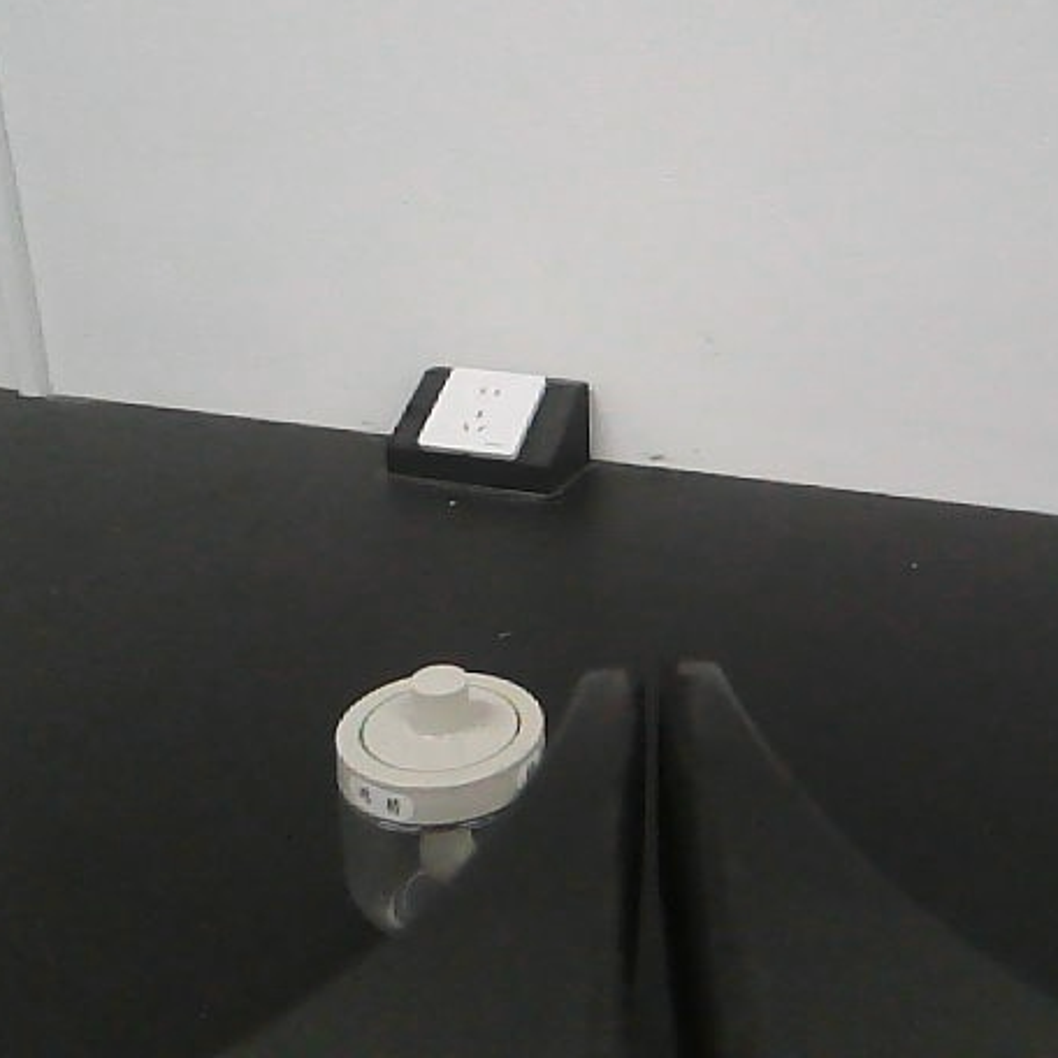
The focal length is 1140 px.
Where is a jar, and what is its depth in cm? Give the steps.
Location: (441, 745)
Endpoints: (344, 869), (491, 675)
Span in the image = √((491 - 344)² + (869 - 675)²) = 243 px
True span ≈ 9.3 cm
Distance from the camera = focal length · true span / span in the image = 1140 · 9.3 / 243 = 43.6 cm
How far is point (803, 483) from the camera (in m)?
0.932
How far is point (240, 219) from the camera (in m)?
1.013
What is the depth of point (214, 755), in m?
0.571
